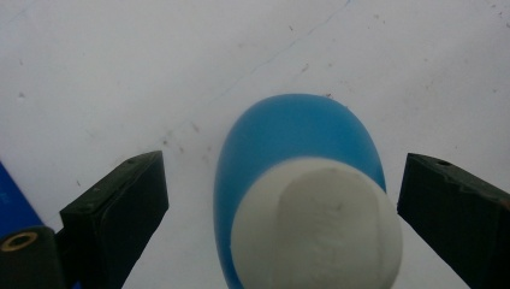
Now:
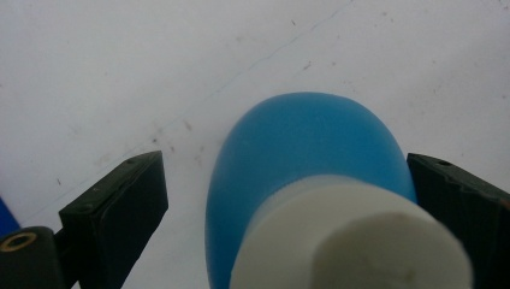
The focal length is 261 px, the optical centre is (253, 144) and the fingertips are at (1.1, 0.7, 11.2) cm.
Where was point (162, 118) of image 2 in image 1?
[171, 121]
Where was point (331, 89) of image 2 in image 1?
[328, 89]
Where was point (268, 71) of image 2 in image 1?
[269, 74]
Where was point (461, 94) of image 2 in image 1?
[453, 89]
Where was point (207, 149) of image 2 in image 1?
[214, 149]
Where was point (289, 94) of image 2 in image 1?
[283, 94]
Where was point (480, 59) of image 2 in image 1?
[470, 56]
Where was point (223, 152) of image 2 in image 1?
[225, 147]
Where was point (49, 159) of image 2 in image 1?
[69, 162]
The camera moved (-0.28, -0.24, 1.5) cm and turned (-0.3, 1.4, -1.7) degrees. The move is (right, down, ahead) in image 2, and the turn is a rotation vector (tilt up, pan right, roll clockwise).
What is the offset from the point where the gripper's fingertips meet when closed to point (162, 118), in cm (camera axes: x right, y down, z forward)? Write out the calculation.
In image 1: (171, 121)
Lens distortion: small
Without the rotation = (171, 121) rotated by (0.3, -1.4, 1.7) degrees = (165, 117)
Disparity in x = 165 - 162 = 3 px, too small to triangulate
Depth: about 22.4 cm
Right of the camera = (x - centre x) * depth / focal length = (162 - 253) * 22.4 / 261 = -7.8 cm
Down from the camera = (y - centre y) * depth / focal length = (118 - 144) * 22.4 / 261 = -2.2 cm
Offset = (right, down, depth) - fingertips = (-7.8, -2.2, 22.4) - (1.1, 0.7, 11.2) = (-8.9, -2.9, 11.2) cm
Between the fingers? no
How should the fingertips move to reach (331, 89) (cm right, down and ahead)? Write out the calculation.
In image 1: (328, 89)
Lens distortion: small
Without the rotation = (328, 89) rotated by (0.3, -1.4, 1.7) degrees = (323, 90)
Disparity in x = 323 - 331 = -8 px, too small to triangulate
Depth: about 21.9 cm
Right of the camera = (x - centre x) * depth / focal length = (331 - 253) * 21.9 / 261 = 6.5 cm
Down from the camera = (y - centre y) * depth / focal length = (89 - 144) * 21.9 / 261 = -4.6 cm
Offset = (right, down, depth) - fingertips = (6.5, -4.6, 21.9) - (1.1, 0.7, 11.2) = (5.4, -5.3, 10.7) cm
Between the fingers? no
